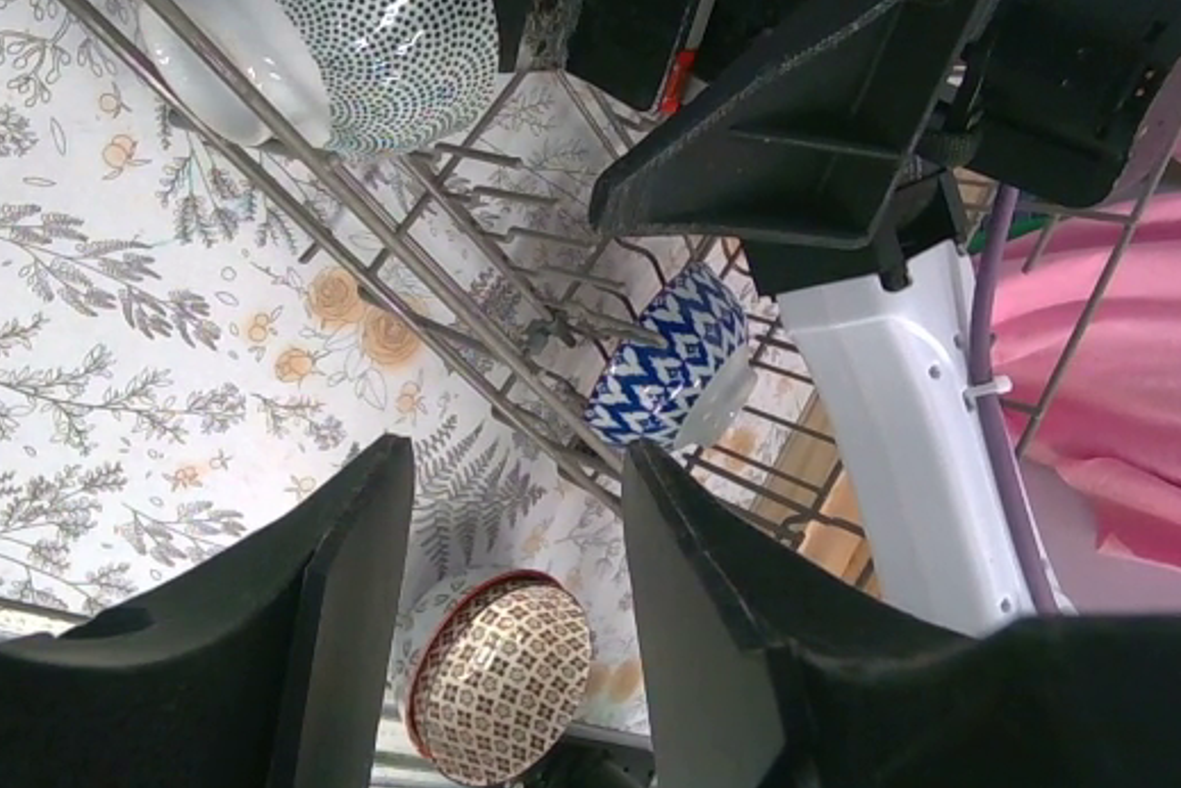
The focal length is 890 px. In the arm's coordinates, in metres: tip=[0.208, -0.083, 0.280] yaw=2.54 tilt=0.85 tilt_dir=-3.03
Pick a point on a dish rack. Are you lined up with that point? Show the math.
Dish rack: pixel (567, 299)
Where the gripper would land if it went straight down: (62, 192)
Gap right in the image ~ 0.264 m
Gap up in the image ~ -0.099 m
Image right, in the arm's axes = (cos(yaw), sin(yaw)) = (cos(2.54), sin(2.54)) = (-0.824, 0.566)
Image up, in the arm's axes = (-sin(yaw), cos(yaw)) = (-0.566, -0.824)
Move = gap right * image right + gap up * image up = 0.264 * (-0.824, 0.566) + (-0.099) * (-0.566, -0.824) = (-0.162, 0.231) m
New position = tip + move = (0.208, -0.083) + (-0.162, 0.231) = (0.046, 0.148) m
Length of the move = sqrt((-0.162)**2 + 0.231**2) = 0.282 m
Lined up (within 0.02 m)? 0.282 >= 0.02, so no
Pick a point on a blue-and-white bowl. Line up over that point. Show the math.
Blue-and-white bowl: pixel (679, 395)
Where the gripper would land if it went straight down: (62, 192)
Gap right in the image ~ 0.235 m
Gap up in the image ~ -0.114 m
Image right, in the arm's axes = (cos(yaw), sin(yaw)) = (cos(2.54), sin(2.54)) = (-0.824, 0.566)
Image up, in the arm's axes = (-sin(yaw), cos(yaw)) = (-0.566, -0.824)
Move = gap right * image right + gap up * image up = 0.235 * (-0.824, 0.566) + (-0.114) * (-0.566, -0.824) = (-0.129, 0.227) m
New position = tip + move = (0.208, -0.083) + (-0.129, 0.227) = (0.079, 0.144) m
Length of the move = sqrt((-0.129)**2 + 0.227**2) = 0.261 m
Lined up before moving (within 0.02 m)? 0.261 >= 0.02, so no
